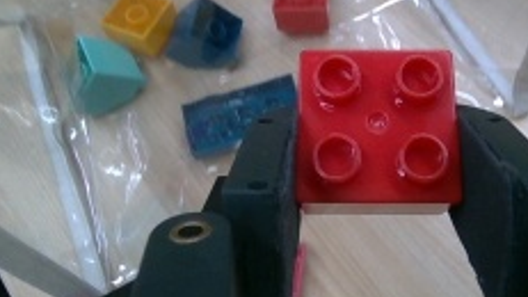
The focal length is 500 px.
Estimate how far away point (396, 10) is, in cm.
31.3
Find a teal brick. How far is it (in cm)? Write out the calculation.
Location: (104, 74)
Opposite edges: (105, 112), (112, 41)
Size in pixels = √((112 − 105)² + (112 − 41)²) = 71 px
Actual size ≈ 4.1 cm
Distance = focal length × actual size / size in pixels = 500 × 4.1 / 71 = 28.9 cm
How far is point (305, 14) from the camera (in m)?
0.291
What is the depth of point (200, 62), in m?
0.295
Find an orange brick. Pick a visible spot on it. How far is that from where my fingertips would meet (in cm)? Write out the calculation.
Where the fingertips would meet: at (372, 138), depth ≈ 11.2 cm
Orange brick: at (138, 19), depth ≈ 29.3 cm
Forward = object depth − fingertip depth = 29.3 − 11.2 = 18.1 cm
Right of the fingertips ≈ -12.4 cm
Down from the fingertips ≈ -6.0 cm
Total distance = √(forward² + right² + down²) = √(18.1² + (-12.4)² + (-6.0)²) = 22.7 cm
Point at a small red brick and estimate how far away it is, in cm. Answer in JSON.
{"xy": [302, 3], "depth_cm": 29.2}
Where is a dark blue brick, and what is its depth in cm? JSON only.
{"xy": [206, 30], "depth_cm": 28.6}
